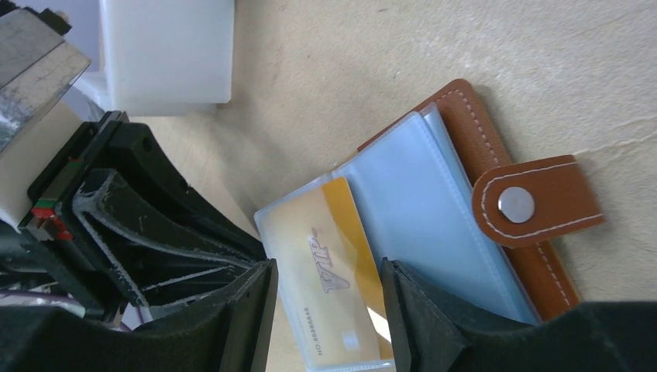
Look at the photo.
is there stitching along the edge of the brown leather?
yes, there is
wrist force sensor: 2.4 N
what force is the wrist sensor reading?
the wrist force sensor reads 2.4 N.
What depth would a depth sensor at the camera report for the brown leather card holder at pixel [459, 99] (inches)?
4.7
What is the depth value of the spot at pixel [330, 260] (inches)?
6.4
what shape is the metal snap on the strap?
round, like a disc
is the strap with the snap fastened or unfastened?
unfastened
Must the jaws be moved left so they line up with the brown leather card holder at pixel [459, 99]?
No
